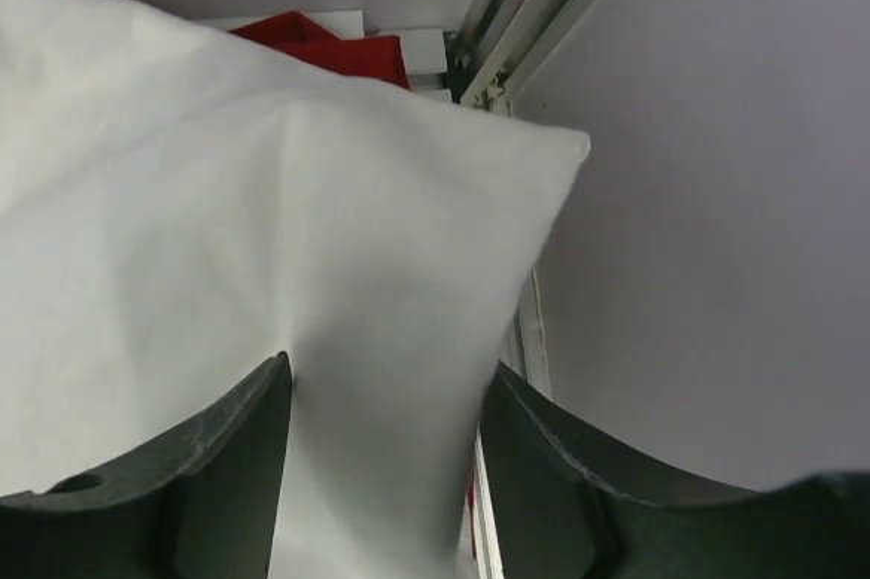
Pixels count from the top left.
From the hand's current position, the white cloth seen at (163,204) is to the left.
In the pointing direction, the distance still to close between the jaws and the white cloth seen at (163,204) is 6.2 centimeters.
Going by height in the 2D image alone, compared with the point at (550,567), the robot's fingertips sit higher.
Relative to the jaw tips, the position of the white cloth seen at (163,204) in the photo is higher.
